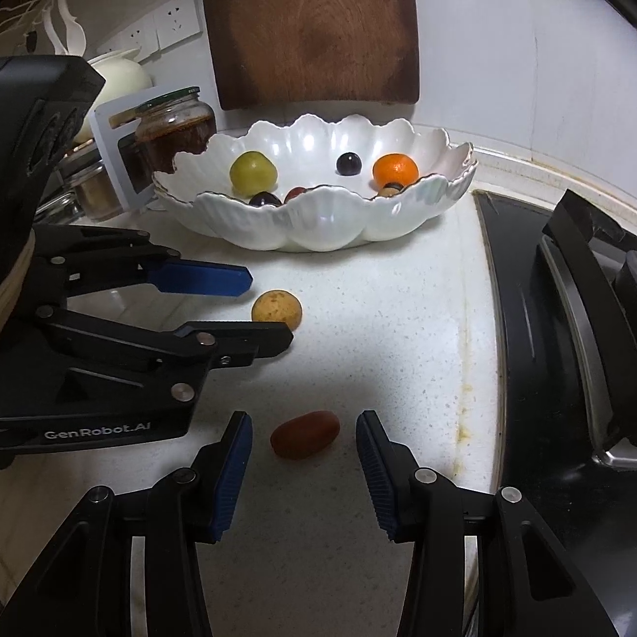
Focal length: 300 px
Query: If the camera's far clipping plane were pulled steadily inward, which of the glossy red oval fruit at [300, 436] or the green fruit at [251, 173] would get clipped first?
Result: the green fruit
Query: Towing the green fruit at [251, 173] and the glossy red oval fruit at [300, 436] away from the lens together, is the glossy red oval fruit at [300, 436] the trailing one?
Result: yes
